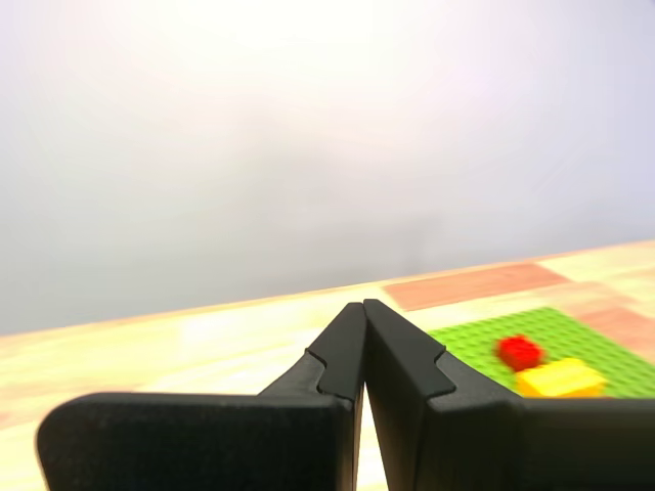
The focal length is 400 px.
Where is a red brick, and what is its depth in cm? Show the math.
Location: (520, 352)
Opposite edges: (507, 366), (530, 341)
Apparent size = sqrt((530 - 507)^2 + (366 - 341)^2) = 34 px
Real size ≈ 3.5 cm
Depth = focal length * real size / apparent size = 400 * 3.5 / 34 = 41.2 cm
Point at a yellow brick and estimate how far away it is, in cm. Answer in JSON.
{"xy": [559, 376], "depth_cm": 35.6}
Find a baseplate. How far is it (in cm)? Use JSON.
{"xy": [567, 333], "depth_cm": 45.3}
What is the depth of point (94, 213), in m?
0.907
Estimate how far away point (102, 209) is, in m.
0.910
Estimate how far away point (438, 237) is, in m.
1.246
